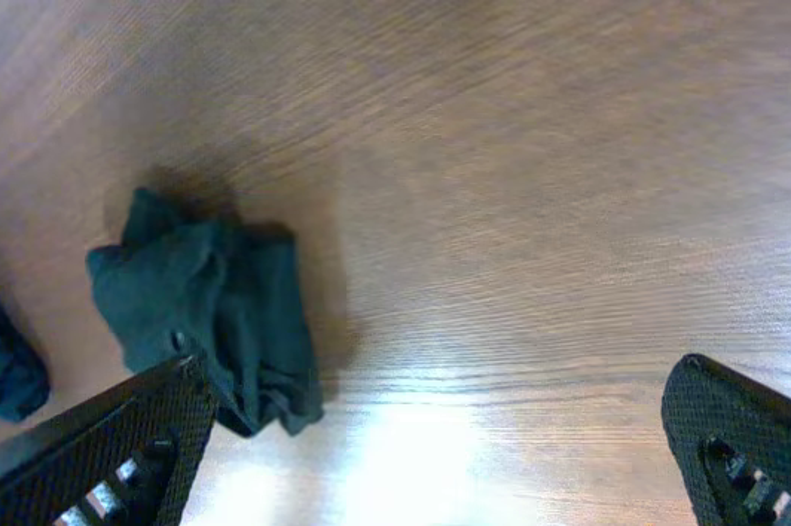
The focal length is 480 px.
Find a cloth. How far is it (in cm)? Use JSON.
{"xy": [195, 283], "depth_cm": 28.5}
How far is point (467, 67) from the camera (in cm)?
21.7
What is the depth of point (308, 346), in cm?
33.6
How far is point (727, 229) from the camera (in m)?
0.196
